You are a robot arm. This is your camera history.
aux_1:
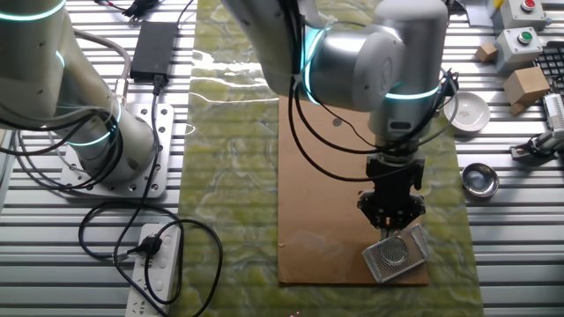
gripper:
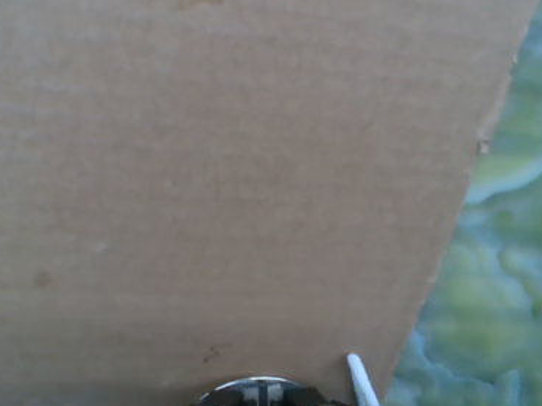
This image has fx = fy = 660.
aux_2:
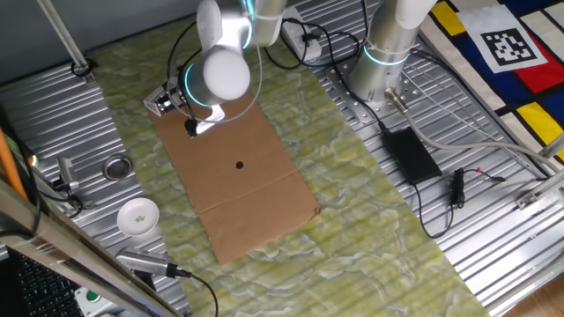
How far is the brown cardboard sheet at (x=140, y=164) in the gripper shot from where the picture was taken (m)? 0.205 m
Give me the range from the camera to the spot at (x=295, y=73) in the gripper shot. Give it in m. 0.199 m
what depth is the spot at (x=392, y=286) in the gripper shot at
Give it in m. 0.253 m
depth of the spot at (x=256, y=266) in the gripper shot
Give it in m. 0.234 m
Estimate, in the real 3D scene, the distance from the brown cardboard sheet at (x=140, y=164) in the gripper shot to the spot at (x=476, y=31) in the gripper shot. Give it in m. 0.111 m
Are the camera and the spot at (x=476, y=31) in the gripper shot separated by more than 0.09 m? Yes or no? yes
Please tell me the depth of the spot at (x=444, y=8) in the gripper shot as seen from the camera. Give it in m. 0.198 m
